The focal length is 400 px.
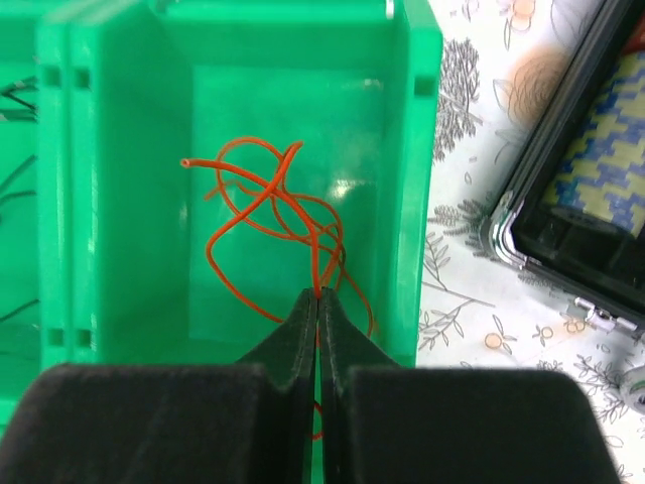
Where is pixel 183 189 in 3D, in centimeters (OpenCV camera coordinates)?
(-6.9, -2.8, 19.6)

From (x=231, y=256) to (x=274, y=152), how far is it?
0.192ft

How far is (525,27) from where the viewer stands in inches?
7.53

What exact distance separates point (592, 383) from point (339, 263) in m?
0.147

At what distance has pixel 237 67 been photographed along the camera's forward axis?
19.8 centimetres

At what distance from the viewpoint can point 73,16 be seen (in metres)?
0.132

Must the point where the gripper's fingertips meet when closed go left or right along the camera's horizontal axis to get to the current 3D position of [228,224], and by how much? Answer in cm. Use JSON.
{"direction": "left", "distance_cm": 4.7}

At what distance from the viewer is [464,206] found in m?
0.201

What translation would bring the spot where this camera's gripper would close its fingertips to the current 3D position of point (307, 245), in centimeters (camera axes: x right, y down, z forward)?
(-0.6, -2.0, 5.6)

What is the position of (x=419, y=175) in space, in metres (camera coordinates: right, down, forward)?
(0.031, -0.022, 0.125)

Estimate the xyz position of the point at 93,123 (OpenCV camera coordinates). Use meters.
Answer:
(-0.077, -0.041, 0.131)

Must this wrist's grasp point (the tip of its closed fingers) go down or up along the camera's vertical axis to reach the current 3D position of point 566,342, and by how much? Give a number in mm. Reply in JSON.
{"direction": "down", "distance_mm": 31}

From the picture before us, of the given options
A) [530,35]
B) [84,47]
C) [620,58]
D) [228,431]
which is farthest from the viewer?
[530,35]

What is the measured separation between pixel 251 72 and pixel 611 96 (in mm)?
160

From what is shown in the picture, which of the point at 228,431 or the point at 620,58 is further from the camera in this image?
the point at 620,58

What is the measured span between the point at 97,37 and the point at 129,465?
144 mm

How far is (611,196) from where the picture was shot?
151 mm

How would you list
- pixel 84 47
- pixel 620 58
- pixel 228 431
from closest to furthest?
pixel 228 431 < pixel 84 47 < pixel 620 58

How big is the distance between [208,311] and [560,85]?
0.202 meters

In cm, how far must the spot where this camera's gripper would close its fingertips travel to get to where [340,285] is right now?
5.8

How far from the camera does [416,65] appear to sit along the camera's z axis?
4.82 inches

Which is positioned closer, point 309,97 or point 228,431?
point 228,431

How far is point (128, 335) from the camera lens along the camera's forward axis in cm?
15.5

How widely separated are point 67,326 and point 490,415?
0.149 metres

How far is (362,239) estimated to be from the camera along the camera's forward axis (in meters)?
0.203

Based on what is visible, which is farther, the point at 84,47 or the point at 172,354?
the point at 172,354

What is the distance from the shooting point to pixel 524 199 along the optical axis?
6.54 inches
